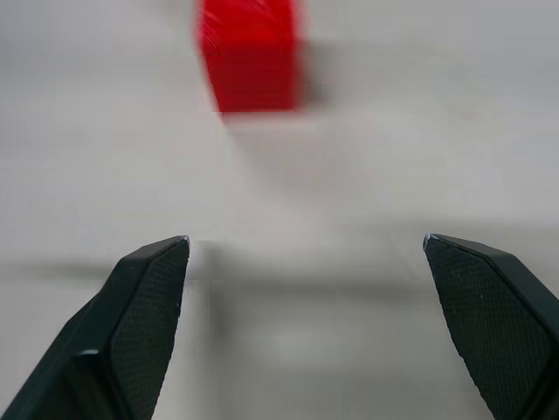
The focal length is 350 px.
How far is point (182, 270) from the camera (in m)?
0.091
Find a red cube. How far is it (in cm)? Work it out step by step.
Position in the image: (247, 37)
Edge pixels: (202, 56), (297, 53)
Span in pixels = sqrt((297 - 202)**2 + (56 - 53)**2) = 95 px
Actual span ~ 2.8 cm
Distance = focal length * actual span / span in pixels = 350 * 2.8 / 95 = 10.3 cm
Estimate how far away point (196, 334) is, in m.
0.104
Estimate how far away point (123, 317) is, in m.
0.061
